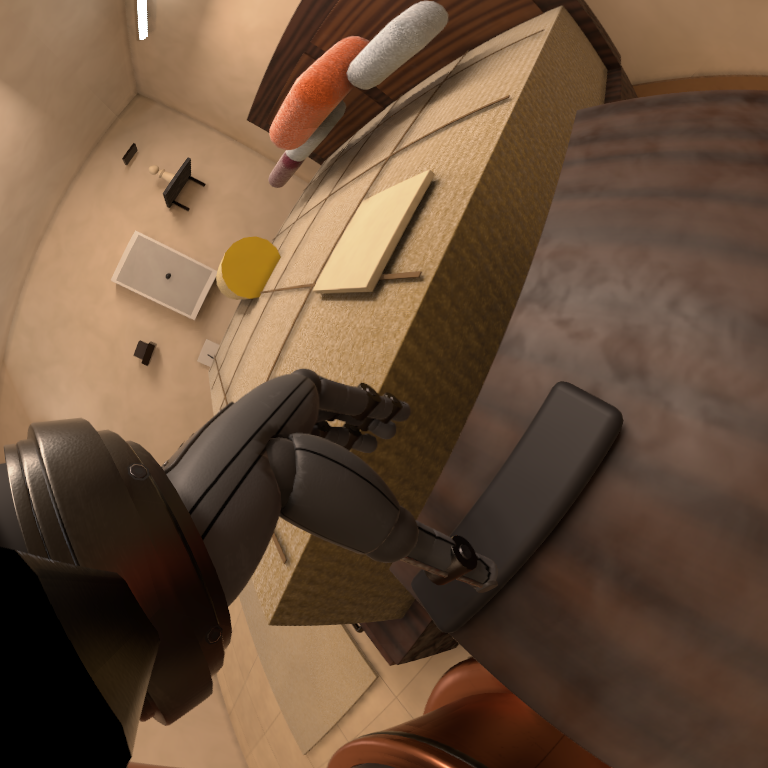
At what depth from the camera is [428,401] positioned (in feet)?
1.499

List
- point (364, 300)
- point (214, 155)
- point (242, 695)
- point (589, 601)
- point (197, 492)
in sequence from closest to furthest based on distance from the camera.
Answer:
point (197, 492), point (589, 601), point (364, 300), point (242, 695), point (214, 155)

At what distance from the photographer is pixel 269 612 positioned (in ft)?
1.361

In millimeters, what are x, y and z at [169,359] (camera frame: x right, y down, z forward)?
(-2022, -231, 2660)

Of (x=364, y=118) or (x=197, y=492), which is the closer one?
(x=197, y=492)

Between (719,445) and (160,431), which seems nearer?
(719,445)

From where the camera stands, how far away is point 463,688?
0.402 metres

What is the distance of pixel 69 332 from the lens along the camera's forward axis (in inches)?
80.44

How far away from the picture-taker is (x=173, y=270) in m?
2.345

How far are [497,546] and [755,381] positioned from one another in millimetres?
170

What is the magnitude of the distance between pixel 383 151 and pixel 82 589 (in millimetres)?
1182

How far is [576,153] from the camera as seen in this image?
231 mm

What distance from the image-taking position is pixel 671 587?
93 mm

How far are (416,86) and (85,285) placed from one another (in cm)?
306.2

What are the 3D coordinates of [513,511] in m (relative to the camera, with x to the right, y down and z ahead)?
(0.072, 0.071, 0.164)

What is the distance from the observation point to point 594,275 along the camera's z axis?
0.624ft

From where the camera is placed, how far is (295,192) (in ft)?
9.460

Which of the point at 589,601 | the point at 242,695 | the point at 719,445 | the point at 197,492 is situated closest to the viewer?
the point at 197,492

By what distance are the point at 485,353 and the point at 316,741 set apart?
5.383ft

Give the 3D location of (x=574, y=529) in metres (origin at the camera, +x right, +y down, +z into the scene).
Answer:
(0.104, 0.079, 0.148)

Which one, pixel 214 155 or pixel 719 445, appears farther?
pixel 214 155

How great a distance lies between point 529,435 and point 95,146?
3.910 m

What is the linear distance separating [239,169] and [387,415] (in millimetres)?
3461
